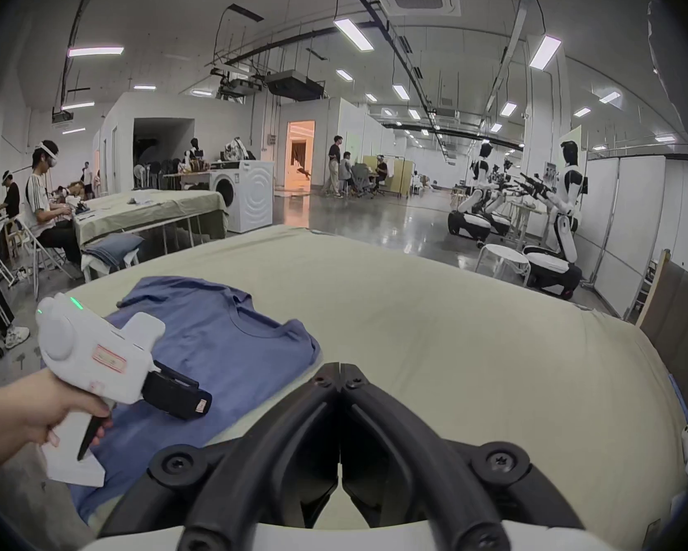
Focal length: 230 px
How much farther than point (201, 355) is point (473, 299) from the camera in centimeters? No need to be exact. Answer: 30
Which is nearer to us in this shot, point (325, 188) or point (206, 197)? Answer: point (206, 197)
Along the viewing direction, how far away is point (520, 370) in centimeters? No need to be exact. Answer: 37
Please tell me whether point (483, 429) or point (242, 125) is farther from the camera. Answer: point (242, 125)
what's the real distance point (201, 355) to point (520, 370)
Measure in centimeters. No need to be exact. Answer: 62
